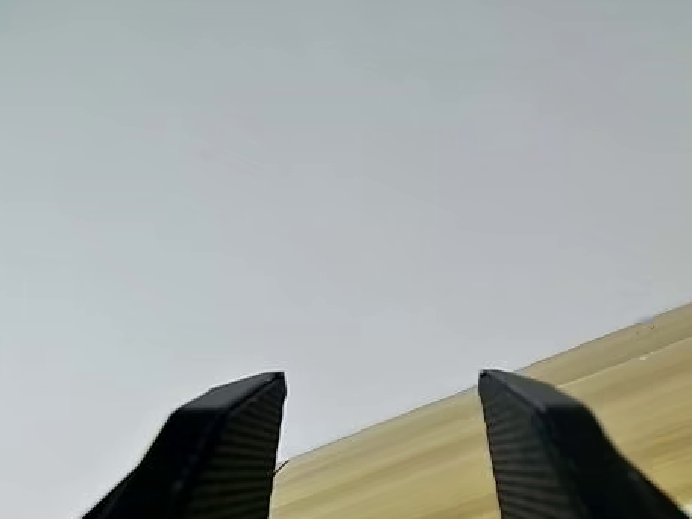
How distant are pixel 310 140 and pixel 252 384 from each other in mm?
536

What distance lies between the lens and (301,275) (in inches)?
24.06

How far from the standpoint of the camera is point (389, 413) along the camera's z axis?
594mm

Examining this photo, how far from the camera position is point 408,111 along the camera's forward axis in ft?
1.880

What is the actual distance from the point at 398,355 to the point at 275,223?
0.769 feet

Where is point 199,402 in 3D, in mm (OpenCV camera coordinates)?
(-24, 23, 73)

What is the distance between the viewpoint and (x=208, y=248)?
627mm

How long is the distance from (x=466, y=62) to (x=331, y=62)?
0.156 metres

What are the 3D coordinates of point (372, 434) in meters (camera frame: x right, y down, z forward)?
(0.035, 0.230, 0.577)

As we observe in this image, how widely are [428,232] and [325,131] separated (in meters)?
0.176

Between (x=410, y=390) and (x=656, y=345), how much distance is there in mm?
286

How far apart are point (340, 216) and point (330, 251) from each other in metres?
0.046

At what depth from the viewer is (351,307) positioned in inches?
23.70

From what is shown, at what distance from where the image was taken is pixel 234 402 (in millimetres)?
72

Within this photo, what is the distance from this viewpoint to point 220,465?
0.210 feet

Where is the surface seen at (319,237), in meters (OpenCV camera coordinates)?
(-0.034, -0.027, 0.603)

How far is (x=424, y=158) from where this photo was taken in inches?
22.65

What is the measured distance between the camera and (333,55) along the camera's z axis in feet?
1.901
